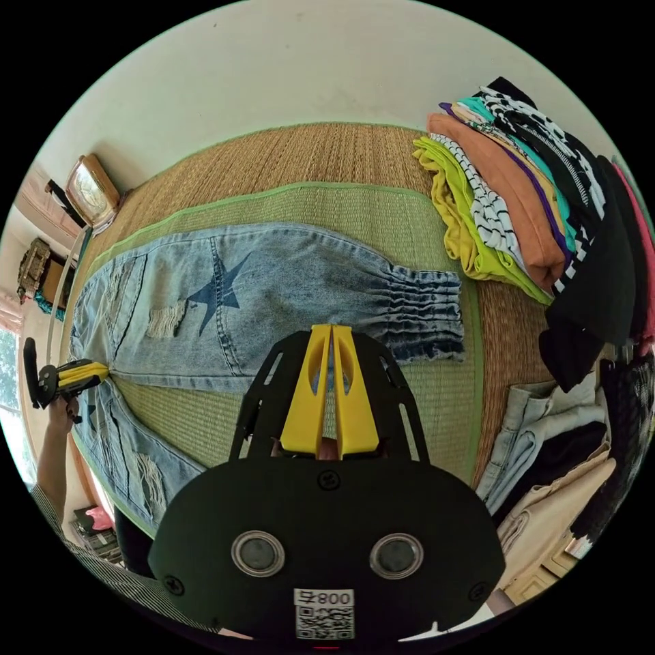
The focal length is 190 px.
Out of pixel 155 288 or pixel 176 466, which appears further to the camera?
pixel 155 288

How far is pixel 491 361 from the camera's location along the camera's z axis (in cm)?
18.3

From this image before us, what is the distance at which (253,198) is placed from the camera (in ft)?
0.876

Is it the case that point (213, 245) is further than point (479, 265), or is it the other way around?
point (213, 245)

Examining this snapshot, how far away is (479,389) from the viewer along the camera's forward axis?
0.178 m

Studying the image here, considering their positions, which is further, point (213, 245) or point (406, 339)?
point (213, 245)

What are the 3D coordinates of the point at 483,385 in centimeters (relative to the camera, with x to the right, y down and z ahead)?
(18.8, 6.2, 17.9)

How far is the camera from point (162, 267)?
0.863ft

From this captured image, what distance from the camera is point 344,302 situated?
19.8cm

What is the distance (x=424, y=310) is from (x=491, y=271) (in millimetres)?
88

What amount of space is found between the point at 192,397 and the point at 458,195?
1.453ft

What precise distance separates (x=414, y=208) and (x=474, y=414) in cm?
28.6

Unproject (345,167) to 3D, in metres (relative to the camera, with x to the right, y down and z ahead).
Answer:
(0.035, -0.295, 0.265)

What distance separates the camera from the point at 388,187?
24.1cm

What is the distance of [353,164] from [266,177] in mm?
161

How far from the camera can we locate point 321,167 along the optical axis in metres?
0.265

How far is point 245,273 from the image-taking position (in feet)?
0.738

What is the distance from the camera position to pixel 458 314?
181 mm

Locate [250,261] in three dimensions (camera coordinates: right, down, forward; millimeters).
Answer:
(-97, -93, 229)

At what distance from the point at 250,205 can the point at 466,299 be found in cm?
35.0

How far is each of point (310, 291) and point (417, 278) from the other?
0.122 m
